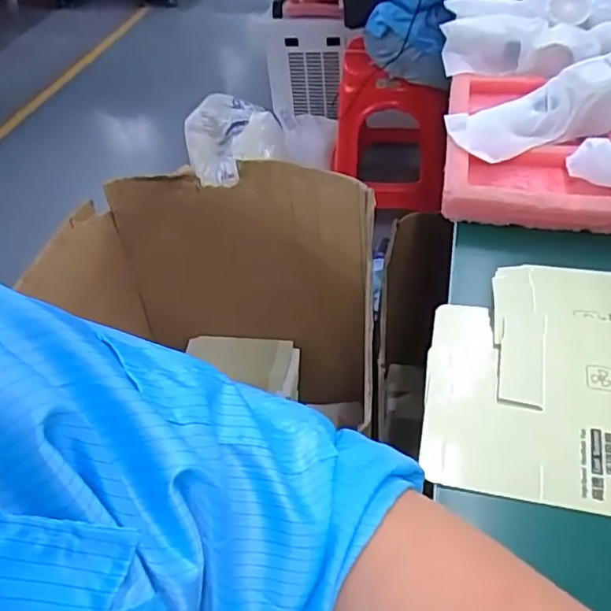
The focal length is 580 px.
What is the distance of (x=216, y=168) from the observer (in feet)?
5.520

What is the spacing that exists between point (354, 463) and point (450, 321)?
183 millimetres

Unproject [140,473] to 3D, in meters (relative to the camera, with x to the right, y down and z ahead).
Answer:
(-0.064, 0.065, 0.225)

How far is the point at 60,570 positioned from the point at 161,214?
34.82 inches

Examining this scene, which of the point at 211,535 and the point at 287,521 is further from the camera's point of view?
the point at 287,521

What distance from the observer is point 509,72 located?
2.320ft

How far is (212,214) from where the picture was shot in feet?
3.293

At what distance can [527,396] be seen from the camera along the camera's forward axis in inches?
15.25

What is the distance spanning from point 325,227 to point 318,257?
70 mm

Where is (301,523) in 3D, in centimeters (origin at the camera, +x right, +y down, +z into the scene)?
(-0.2, 10.2, 27.0)

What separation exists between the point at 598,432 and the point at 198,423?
0.864ft

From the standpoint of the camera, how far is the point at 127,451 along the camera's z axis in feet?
0.740

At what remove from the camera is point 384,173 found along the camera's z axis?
2313mm

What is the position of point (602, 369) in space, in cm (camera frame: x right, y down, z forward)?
(20.1, 4.3, 39.1)

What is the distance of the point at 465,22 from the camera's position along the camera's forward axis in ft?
2.384

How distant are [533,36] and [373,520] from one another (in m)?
0.640

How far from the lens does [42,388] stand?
0.194m

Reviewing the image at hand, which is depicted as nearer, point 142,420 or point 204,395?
point 142,420

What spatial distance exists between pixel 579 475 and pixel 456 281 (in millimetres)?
252

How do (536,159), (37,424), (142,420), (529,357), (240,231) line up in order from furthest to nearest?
(240,231) → (536,159) → (529,357) → (142,420) → (37,424)

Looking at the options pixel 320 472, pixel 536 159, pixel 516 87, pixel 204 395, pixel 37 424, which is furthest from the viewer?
pixel 516 87

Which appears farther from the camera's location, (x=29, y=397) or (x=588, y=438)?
(x=588, y=438)

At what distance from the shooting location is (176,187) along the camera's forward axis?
0.972 m
